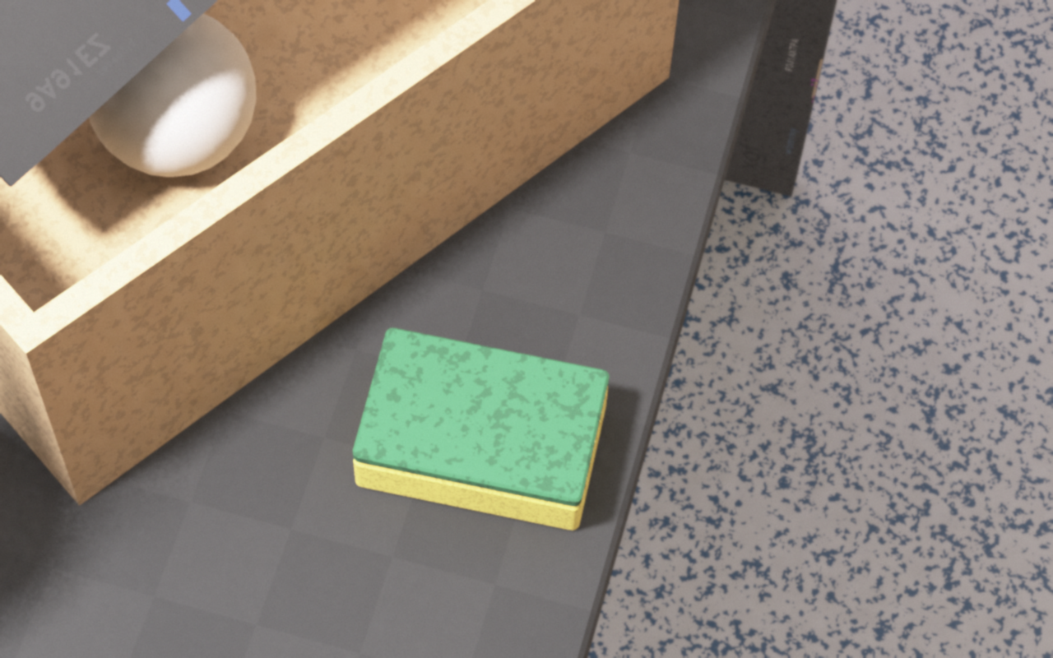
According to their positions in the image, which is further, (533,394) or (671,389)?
(671,389)

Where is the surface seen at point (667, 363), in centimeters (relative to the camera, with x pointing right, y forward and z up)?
(5.5, 90.7, -1.4)

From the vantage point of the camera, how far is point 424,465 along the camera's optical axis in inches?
33.52

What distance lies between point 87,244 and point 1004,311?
46.71 inches

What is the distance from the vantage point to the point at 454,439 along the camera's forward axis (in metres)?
0.857

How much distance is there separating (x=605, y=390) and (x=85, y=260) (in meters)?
0.215

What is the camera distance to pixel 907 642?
1815 millimetres

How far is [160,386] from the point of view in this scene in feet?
2.785

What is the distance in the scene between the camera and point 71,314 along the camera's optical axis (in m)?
0.773

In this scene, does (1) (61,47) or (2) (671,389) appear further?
(2) (671,389)

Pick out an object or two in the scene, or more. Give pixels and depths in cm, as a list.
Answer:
- sponge [480,428]: 85.9 cm

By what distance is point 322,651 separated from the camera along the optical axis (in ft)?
2.773

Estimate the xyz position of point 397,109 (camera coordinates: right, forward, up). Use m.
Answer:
(-0.046, 0.826, 0.078)

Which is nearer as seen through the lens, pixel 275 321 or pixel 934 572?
pixel 275 321

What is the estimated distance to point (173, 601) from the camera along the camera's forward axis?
0.853 meters

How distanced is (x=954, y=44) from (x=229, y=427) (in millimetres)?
1335

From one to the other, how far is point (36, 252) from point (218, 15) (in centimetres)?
13.3

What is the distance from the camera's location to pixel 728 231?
199.2 cm
